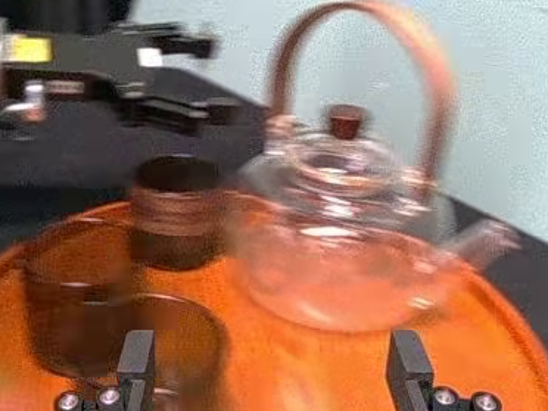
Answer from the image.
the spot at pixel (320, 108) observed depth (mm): 699
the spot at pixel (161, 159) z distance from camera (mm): 432
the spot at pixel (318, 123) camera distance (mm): 707
